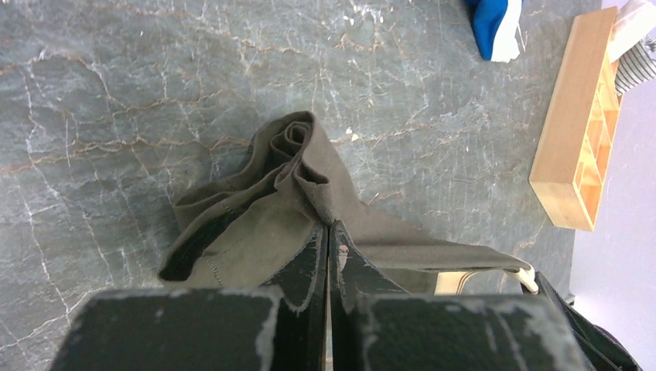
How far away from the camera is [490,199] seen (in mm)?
390

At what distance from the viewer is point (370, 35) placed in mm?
241

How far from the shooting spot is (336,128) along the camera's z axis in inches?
8.92

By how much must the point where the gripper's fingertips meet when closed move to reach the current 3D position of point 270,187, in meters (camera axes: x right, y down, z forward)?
(-0.032, -0.018, 0.030)

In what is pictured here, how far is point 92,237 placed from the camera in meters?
0.142

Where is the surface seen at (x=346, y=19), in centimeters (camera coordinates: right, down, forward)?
(0.9, -11.2, 22.4)

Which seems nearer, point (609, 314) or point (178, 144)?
point (178, 144)

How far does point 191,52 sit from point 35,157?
0.079 m

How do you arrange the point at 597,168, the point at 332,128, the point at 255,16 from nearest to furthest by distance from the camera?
the point at 255,16 < the point at 332,128 < the point at 597,168

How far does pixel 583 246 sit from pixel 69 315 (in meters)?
0.802

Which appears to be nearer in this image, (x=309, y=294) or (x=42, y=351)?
(x=309, y=294)

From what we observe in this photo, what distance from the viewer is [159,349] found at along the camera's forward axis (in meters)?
0.030

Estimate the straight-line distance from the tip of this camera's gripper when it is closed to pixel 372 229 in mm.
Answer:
100

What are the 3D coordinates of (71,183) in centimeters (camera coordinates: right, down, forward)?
(-10.8, -0.1, 13.6)

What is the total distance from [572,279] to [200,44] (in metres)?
0.789

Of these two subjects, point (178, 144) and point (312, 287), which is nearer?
point (312, 287)

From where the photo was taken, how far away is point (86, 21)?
0.135 meters

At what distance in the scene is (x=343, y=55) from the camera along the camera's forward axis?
8.88 inches

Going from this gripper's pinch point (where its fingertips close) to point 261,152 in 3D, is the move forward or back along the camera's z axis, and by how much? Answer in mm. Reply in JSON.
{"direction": "forward", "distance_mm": 37}

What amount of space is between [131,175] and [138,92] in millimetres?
38

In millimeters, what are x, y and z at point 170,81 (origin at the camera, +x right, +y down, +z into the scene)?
(-77, -50, 157)

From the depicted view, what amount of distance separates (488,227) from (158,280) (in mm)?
353

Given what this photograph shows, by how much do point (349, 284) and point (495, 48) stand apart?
343mm

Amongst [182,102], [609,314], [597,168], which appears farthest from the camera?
[609,314]

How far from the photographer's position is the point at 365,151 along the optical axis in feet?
0.809

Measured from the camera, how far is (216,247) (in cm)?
17.3

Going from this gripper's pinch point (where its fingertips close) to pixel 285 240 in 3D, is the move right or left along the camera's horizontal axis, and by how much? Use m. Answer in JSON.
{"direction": "left", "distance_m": 0.025}
